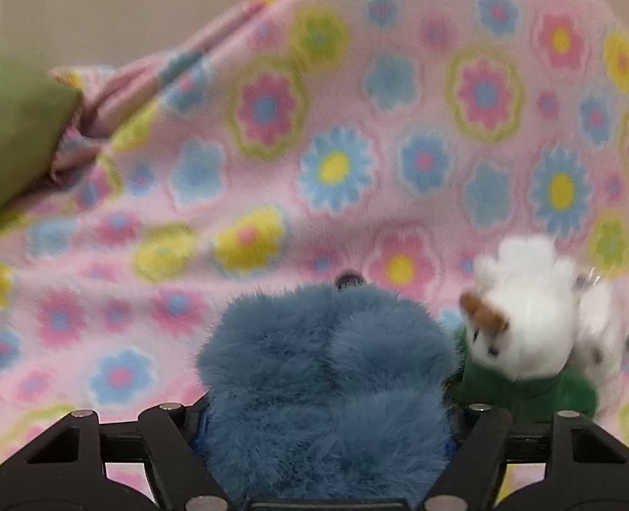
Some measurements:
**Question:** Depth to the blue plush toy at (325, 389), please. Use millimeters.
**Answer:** I'd estimate 102 mm.

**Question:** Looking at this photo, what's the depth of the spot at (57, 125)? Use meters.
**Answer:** It's 0.330 m away.

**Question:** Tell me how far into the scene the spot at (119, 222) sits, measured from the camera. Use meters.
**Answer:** Around 0.308 m.

